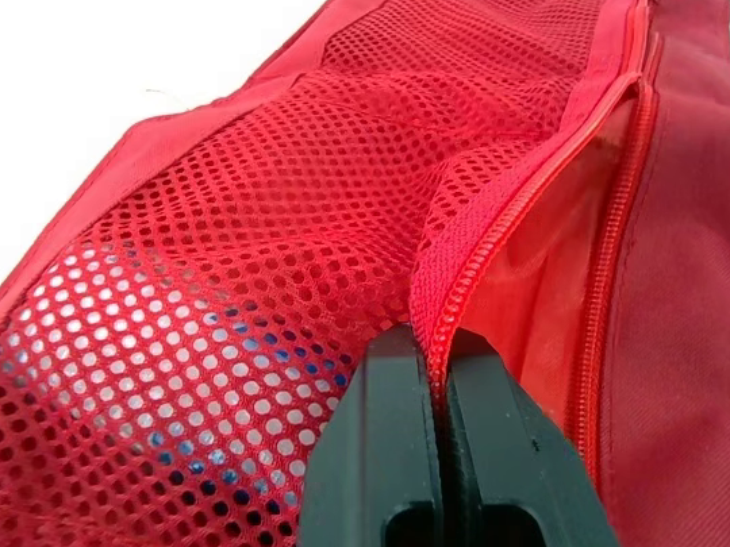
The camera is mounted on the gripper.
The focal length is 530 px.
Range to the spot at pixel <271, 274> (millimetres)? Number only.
108
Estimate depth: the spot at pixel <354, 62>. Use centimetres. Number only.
17.7
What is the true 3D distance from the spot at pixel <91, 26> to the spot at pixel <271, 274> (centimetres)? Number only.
18.7
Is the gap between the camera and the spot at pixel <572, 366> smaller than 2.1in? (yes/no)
no
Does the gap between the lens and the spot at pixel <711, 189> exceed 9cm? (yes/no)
yes
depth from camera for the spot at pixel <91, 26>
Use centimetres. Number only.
22.7
